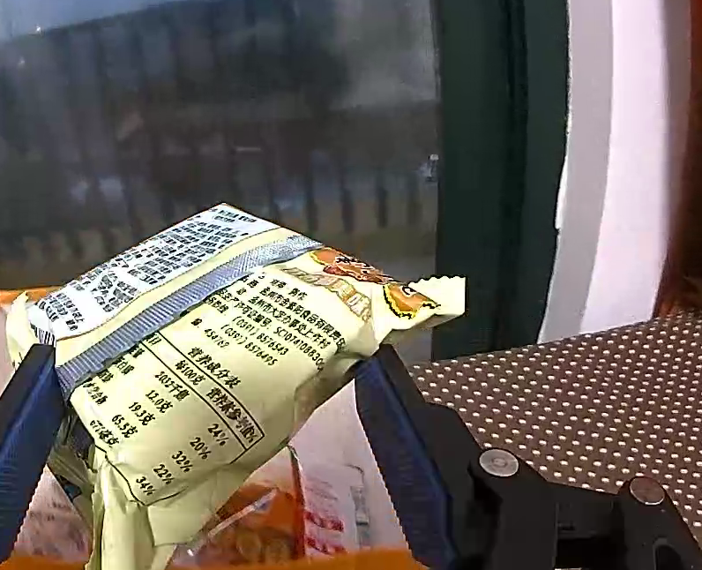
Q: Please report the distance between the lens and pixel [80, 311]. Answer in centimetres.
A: 11.6
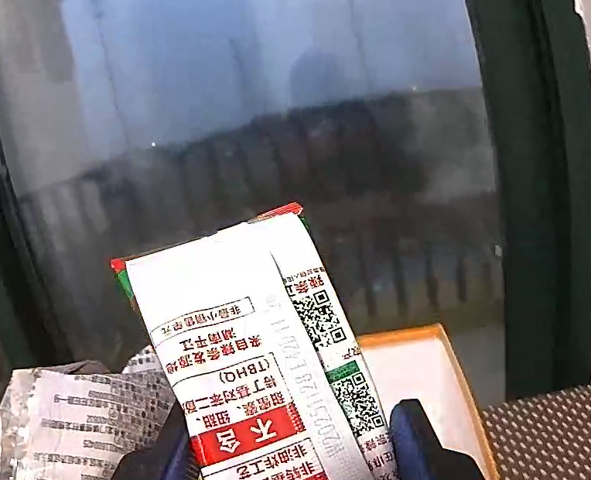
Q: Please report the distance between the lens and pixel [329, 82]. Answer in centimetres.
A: 61.1
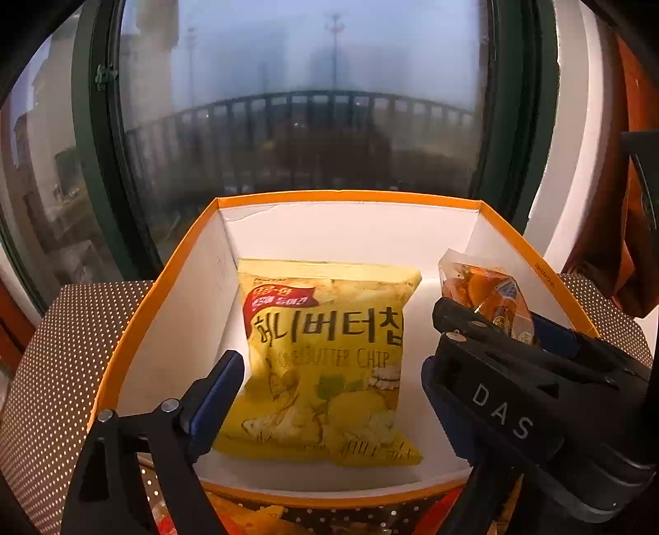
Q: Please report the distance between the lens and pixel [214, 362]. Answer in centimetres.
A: 22.3
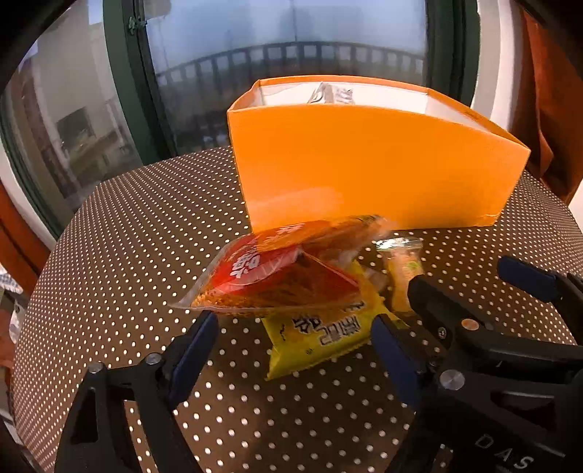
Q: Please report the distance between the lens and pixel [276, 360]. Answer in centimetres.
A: 12.2
